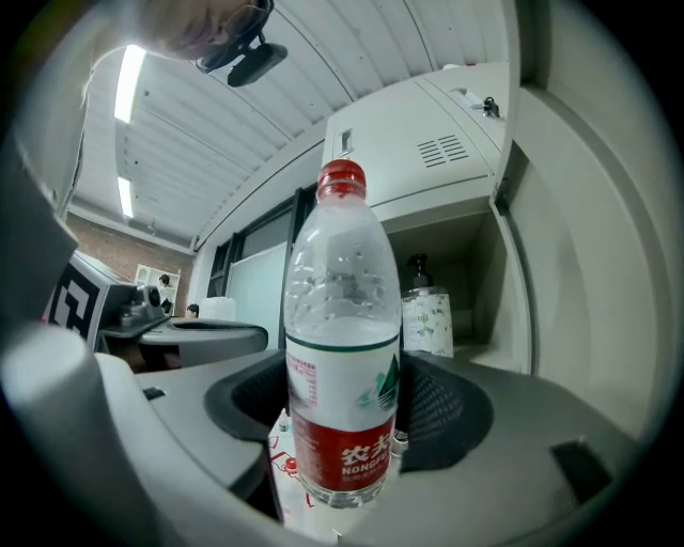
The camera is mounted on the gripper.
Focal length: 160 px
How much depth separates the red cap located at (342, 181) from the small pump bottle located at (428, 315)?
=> 106 millimetres
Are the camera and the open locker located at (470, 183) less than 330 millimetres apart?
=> yes
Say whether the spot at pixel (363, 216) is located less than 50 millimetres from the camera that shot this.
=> no
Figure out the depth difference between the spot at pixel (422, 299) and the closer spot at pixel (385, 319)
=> 137 millimetres
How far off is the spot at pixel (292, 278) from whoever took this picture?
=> 72 millimetres
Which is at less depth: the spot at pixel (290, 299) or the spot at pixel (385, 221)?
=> the spot at pixel (290, 299)
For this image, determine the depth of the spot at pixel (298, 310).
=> 65 millimetres
